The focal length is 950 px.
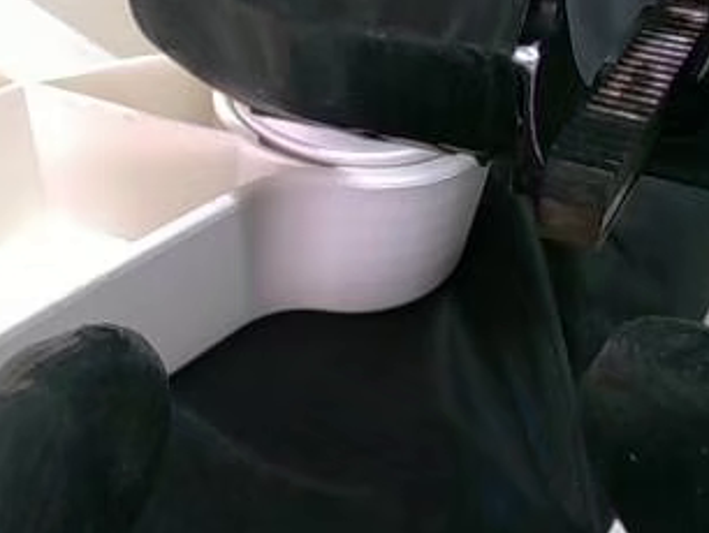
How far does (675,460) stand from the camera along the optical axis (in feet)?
0.25

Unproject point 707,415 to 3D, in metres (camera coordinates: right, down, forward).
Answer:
(0.027, 0.012, 0.074)

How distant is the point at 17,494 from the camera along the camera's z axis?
60 millimetres

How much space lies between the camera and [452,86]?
0.292ft

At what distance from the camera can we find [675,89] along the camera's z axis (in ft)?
0.33

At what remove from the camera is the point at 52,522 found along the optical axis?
0.06m

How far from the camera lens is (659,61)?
0.327 feet

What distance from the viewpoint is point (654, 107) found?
3.75 inches

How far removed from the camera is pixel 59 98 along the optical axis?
118 mm

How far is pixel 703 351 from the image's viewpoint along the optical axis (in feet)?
0.27

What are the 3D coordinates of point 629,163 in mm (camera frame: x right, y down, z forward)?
(26, -10, 91)

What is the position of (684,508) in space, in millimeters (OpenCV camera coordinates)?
(26, 19, 74)
